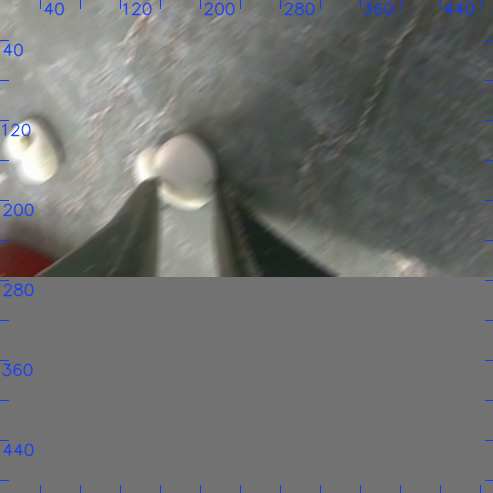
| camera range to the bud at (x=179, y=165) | 14.7 cm |
